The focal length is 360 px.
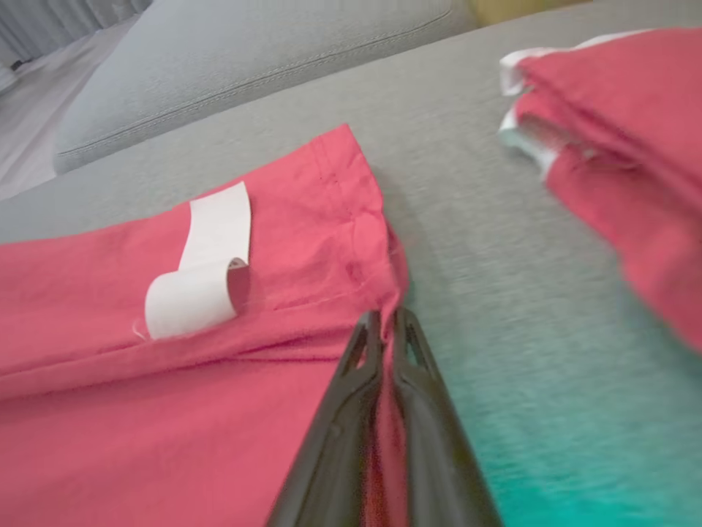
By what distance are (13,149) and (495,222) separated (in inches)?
87.62

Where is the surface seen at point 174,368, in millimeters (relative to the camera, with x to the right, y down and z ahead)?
(-56, 34, 117)

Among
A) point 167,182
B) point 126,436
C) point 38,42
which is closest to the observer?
point 126,436

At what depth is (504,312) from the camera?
0.101 meters

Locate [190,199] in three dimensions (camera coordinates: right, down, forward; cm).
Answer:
(-7.0, -2.8, 16.8)

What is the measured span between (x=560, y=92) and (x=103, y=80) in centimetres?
56.9

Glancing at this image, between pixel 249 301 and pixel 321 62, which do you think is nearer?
pixel 249 301

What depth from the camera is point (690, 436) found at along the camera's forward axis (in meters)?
0.070

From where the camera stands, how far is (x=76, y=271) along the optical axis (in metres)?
0.152

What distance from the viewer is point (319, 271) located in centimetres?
12.1

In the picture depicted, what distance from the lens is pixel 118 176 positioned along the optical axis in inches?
9.32

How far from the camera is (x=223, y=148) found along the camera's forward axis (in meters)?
0.216

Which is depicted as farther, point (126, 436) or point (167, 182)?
point (167, 182)

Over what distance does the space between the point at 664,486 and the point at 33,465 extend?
0.559 ft

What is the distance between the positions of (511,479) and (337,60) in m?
0.418

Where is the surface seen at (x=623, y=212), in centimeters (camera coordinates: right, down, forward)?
(8.0, -1.5, 10.0)

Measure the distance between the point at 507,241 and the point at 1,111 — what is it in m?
3.086

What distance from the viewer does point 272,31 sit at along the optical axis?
424 mm

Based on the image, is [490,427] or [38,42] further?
[38,42]

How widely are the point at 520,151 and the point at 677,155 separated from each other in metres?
0.071

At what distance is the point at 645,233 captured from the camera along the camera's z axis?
0.287 ft

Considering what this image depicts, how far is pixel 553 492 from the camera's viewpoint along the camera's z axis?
0.071 m

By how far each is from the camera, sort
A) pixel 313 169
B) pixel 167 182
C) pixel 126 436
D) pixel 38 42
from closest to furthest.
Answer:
pixel 126 436 → pixel 313 169 → pixel 167 182 → pixel 38 42
